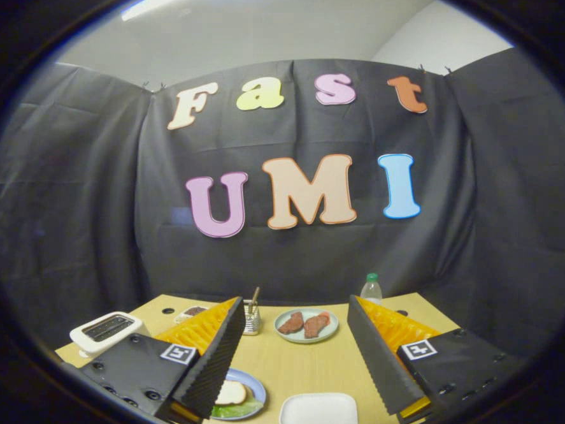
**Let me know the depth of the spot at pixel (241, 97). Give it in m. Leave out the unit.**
0.882

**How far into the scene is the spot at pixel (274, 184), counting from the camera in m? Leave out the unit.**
0.841

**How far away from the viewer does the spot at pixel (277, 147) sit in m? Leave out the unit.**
0.850

